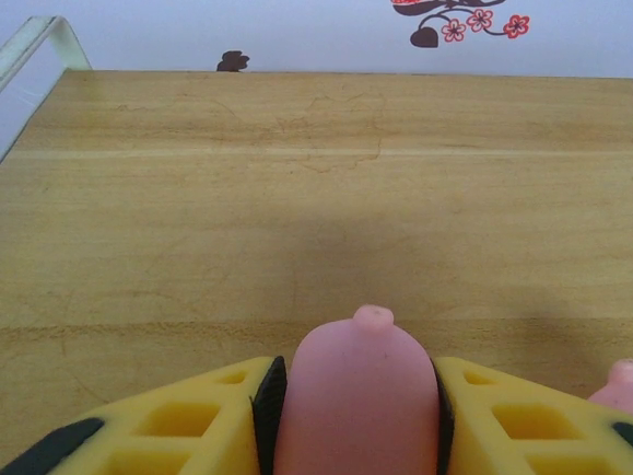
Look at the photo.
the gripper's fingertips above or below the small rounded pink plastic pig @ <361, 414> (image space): Above.
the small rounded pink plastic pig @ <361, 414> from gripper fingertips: 2 cm.
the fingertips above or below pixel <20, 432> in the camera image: Above.
